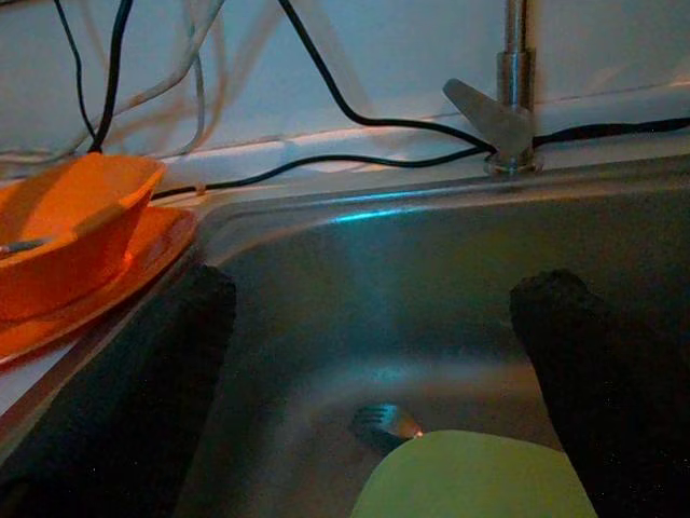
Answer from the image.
lens-to-spot at pixel (262, 267) distance	33.3 cm
camera depth of the spot at pixel (244, 52)	37.7 cm
the spot at pixel (177, 215) or the spot at pixel (147, 131) nearer camera	The spot at pixel (177, 215)
